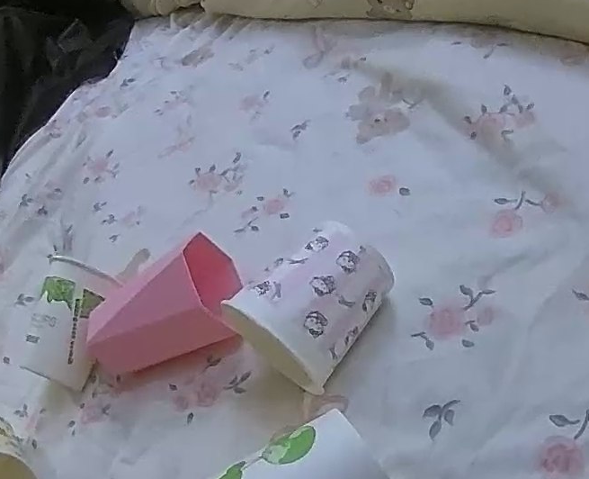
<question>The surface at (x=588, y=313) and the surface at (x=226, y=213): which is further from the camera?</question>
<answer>the surface at (x=226, y=213)</answer>
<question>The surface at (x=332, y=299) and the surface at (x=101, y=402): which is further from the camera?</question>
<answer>the surface at (x=101, y=402)</answer>
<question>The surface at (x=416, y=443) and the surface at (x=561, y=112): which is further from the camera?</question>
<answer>the surface at (x=561, y=112)</answer>
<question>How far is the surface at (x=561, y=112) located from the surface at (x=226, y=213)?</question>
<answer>26.0 cm</answer>
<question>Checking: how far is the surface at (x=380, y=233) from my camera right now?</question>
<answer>35.2 cm</answer>
